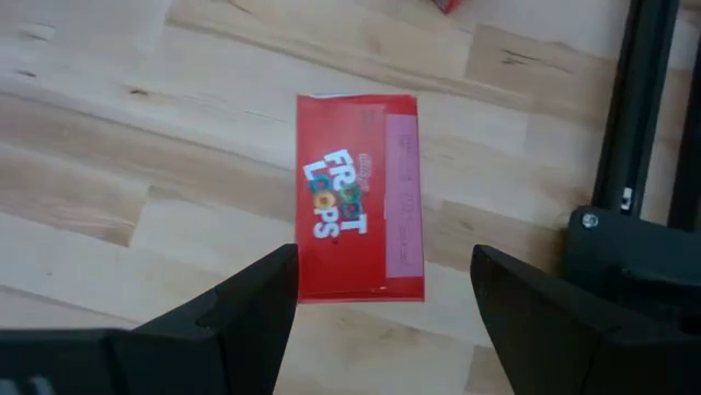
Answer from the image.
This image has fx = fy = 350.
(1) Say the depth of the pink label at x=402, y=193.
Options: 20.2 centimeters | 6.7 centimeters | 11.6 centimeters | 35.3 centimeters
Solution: 11.6 centimeters
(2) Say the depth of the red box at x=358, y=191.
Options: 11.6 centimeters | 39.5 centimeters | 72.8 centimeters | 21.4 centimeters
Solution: 11.6 centimeters
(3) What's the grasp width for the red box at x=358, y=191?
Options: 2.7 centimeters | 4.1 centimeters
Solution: 4.1 centimeters
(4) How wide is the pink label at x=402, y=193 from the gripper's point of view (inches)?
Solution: 0.4 inches
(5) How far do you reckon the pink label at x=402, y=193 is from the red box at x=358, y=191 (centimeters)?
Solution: 1.4 centimeters
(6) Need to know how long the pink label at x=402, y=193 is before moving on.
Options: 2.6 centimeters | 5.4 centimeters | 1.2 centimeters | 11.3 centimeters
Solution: 5.4 centimeters
